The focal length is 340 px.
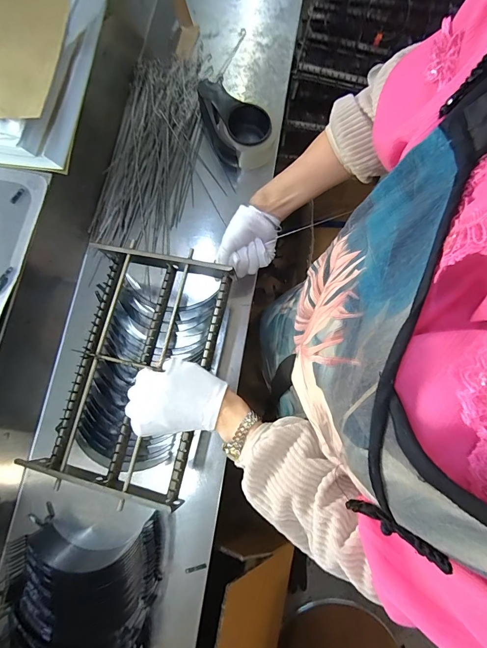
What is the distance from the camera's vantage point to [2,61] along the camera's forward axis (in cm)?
44.5

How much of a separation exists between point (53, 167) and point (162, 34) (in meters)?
0.468

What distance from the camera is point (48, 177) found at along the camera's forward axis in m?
0.473

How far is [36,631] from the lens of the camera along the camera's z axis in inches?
16.73

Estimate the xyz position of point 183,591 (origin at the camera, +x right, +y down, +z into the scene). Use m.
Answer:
(-0.087, 0.390, 0.500)

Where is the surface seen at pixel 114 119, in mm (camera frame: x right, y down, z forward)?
(-243, -384, 647)

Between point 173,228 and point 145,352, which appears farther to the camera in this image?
point 173,228

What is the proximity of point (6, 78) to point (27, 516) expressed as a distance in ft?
2.008

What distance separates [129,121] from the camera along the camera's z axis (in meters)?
0.638

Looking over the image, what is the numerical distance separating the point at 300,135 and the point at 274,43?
224mm

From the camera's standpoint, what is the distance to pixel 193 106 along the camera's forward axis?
0.663 meters

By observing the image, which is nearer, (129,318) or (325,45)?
(129,318)

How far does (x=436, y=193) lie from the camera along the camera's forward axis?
7.06 inches

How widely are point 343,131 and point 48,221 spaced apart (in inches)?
18.46

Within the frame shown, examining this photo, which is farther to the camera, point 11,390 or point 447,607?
point 11,390

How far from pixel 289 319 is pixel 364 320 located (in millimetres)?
273

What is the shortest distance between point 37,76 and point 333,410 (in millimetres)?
548

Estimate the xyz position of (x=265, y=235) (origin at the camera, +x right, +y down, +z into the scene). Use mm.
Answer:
(33, -132, 511)

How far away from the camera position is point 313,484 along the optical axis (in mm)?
324

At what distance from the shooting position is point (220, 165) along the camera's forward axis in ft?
2.146

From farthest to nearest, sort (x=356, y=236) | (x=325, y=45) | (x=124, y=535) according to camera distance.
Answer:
(x=325, y=45), (x=124, y=535), (x=356, y=236)

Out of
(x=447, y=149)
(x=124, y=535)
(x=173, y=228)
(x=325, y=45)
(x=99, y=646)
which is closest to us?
(x=447, y=149)

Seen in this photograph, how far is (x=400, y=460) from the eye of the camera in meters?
0.151
